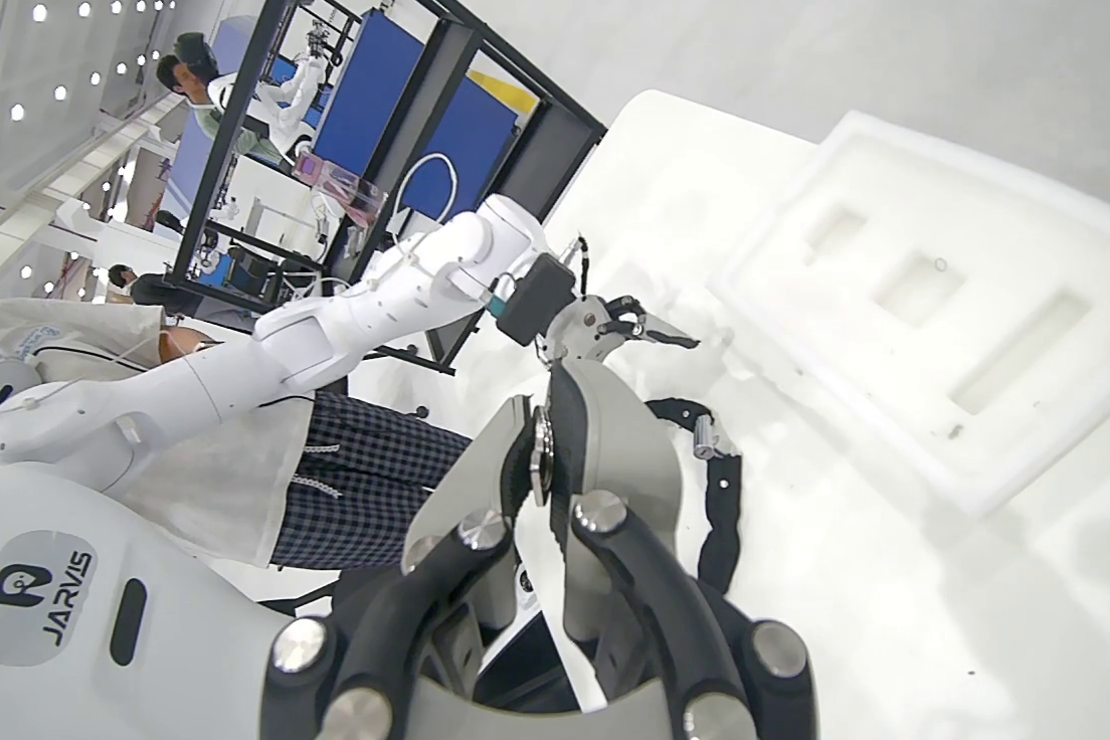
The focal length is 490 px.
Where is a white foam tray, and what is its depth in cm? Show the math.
Pixel: (983, 310)
Opposite edges: (873, 427), (1043, 178)
Apparent span = √((1043 - 873)² + (427 - 178)²) = 301 px
Actual span ≈ 20.7 cm
Distance = focal length · actual span / apparent span = 490 · 20.7 / 301 = 33.7 cm
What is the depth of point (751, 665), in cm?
6.8
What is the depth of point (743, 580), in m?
0.433
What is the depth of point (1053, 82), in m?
0.827
